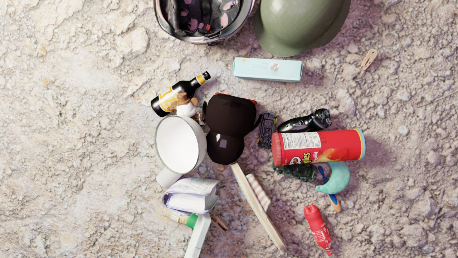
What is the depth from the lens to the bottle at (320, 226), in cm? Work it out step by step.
Opposite edges: (310, 205), (331, 255)
Real size across the line of sight ~ 14.6 cm
Apparent size = sqrt((331 - 310)**2 + (255 - 205)**2) = 54 px
Focal length ~ 330 px
Depth = focal length * real size / apparent size = 330 * 14.6 / 54 = 89.2 cm
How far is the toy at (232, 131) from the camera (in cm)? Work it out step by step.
Opposite edges: (228, 94), (228, 165)
Real size across the line of sight ~ 18.3 cm
Apparent size = 165 - 94 = 71 px
Depth = focal length * real size / apparent size = 330 * 18.3 / 71 = 85.1 cm
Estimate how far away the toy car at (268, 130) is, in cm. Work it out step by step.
Opposite edges: (270, 111), (263, 149)
Real size across the line of sight ~ 10.4 cm
Apparent size = sqrt((270 - 263)**2 + (149 - 111)**2) = 39 px
Depth = focal length * real size / apparent size = 330 * 10.4 / 39 = 88.0 cm
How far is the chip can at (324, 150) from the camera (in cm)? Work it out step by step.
Opposite edges: (271, 148), (365, 144)
Real size across the line of sight ~ 23.7 cm
Apparent size = sqrt((365 - 271)**2 + (148 - 144)**2) = 94 px
Depth = focal length * real size / apparent size = 330 * 23.7 / 94 = 83.2 cm
